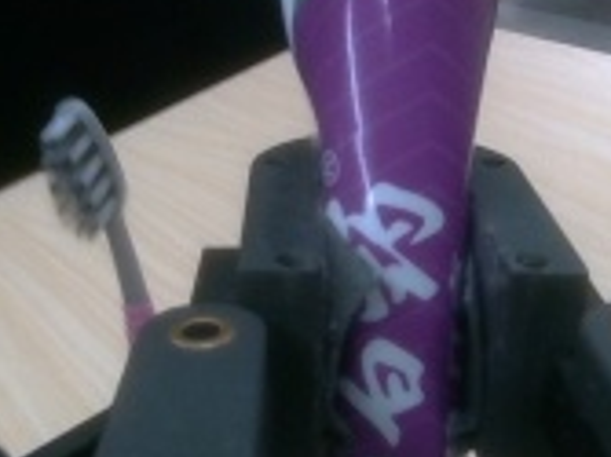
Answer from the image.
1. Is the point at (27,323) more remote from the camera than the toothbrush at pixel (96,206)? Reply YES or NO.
YES
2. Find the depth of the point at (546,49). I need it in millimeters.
Roughly 553 millimeters.
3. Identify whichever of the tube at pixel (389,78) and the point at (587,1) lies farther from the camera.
Looks like the point at (587,1).
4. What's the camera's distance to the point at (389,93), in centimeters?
7.9 centimeters, roughly.
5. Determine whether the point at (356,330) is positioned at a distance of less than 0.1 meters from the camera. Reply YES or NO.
YES
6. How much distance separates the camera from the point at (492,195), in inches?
Its depth is about 3.4 inches.
